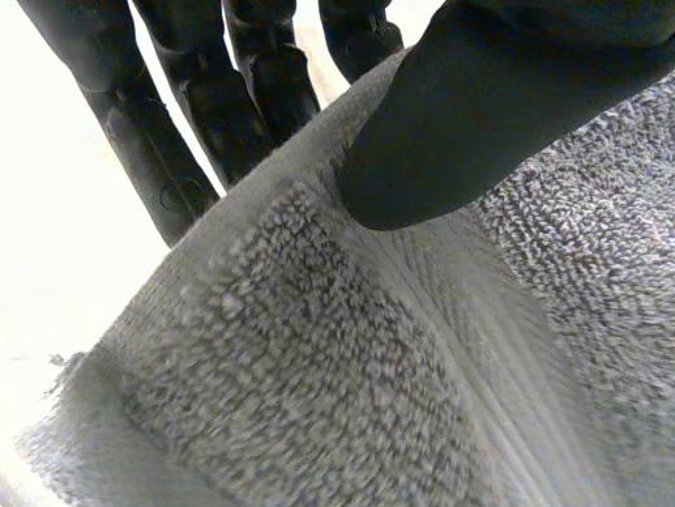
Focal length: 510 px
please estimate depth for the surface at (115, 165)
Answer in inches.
The camera is 24.0 inches from the surface at (115, 165).

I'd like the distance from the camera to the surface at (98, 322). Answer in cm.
Looks like 61.8 centimetres.

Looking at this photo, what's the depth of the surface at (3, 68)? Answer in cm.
It's about 56.3 centimetres away.

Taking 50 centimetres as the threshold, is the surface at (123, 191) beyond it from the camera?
yep

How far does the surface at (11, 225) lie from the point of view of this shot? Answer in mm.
Around 580 millimetres.

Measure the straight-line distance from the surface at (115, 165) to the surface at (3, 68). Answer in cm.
Roughly 15.5 centimetres in a straight line.

